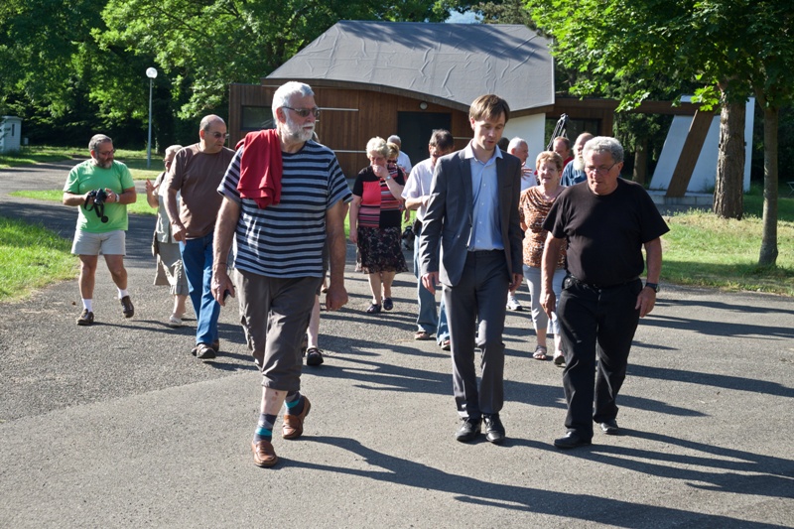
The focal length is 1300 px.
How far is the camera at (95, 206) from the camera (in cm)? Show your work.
Opposite edges: (102, 188), (102, 222)
True size ≈ 28.3 cm
Size in the image = 222 - 188 = 34 px
Depth = focal length × true size / size in the image = 1300 × 28.3 / 34 = 1082.1 cm
